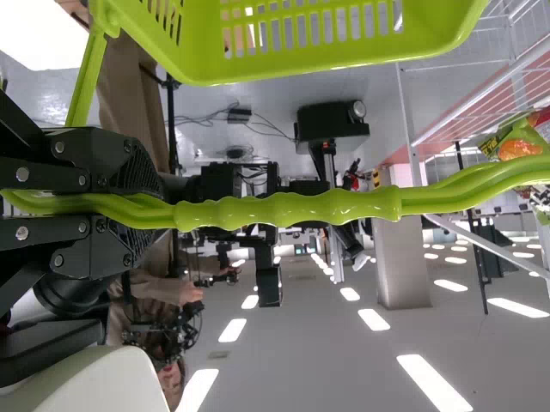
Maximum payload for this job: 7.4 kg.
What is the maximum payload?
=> The maximum payload for this job is 7.4 kg.
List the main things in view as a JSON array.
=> ["green basket", "green handle", "black gripper", "robot equipment", "wire rack", "colourful packaging", "pale column", "ceiling lights", "person"]
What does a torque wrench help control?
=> How tightly a fastener is turned
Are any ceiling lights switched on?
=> Yes, several are lit.
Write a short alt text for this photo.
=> A black gripper holds the wavy green handle of a shopping basket in a brightly lit indoor space.
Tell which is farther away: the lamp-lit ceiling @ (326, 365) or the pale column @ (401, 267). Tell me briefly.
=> It would be the pale column.
